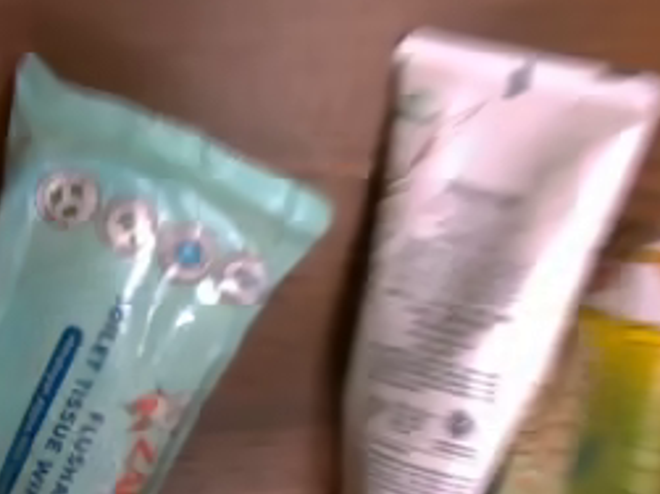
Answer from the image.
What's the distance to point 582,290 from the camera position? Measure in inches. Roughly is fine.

10 inches

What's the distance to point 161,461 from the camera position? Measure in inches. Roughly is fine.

9 inches

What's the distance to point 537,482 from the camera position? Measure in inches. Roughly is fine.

10 inches

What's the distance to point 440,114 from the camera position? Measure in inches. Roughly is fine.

10 inches

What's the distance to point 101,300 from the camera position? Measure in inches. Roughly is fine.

9 inches

